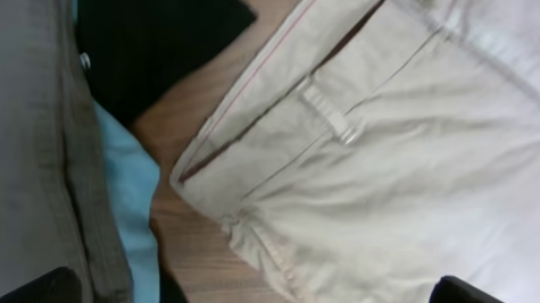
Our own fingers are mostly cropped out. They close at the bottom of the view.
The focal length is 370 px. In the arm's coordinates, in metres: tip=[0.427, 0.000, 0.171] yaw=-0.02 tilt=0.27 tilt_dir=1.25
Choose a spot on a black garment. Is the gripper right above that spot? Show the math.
Black garment: pixel (162, 14)
Where the gripper would land: (237, 153)
Offset right in the image ≈ -0.052 m
Offset up in the image ≈ 0.099 m
Image right, in the arm's axes = (cos(yaw), sin(yaw)) = (cos(-0.02), sin(-0.02)) = (1.000, -0.020)
Image up, in the arm's axes = (-sin(yaw), cos(yaw)) = (0.020, 1.000)
Move = offset right * image right + offset up * image up = -0.052 * (1.000, -0.020) + 0.099 * (0.020, 1.000) = (-0.050, 0.100) m
New position = tip + move = (0.427, 0.000) + (-0.050, 0.100) = (0.377, 0.100) m
Distance to move = sqrt((-0.050)^2 + 0.100^2) = 0.112 m
Lined up (within 0.02 m)? 0.112 >= 0.02, so no
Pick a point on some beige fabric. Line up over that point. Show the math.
Beige fabric: pixel (424, 169)
Where the gripper would land: (237, 153)
Offset right in the image ≈ 0.150 m
Offset up in the image ≈ -0.014 m
Image right, in the arm's axes = (cos(yaw), sin(yaw)) = (cos(-0.02), sin(-0.02)) = (1.000, -0.020)
Image up, in the arm's axes = (-sin(yaw), cos(yaw)) = (0.020, 1.000)
Move = offset right * image right + offset up * image up = 0.150 * (1.000, -0.020) + (-0.014) * (0.020, 1.000) = (0.150, -0.017) m
New position = tip + move = (0.427, 0.000) + (0.150, -0.017) = (0.577, -0.017) m
Distance to move = sqrt(0.150^2 + (-0.017)^2) = 0.151 m
Lined up to begin with (within 0.02 m)? 0.151 >= 0.02, so no
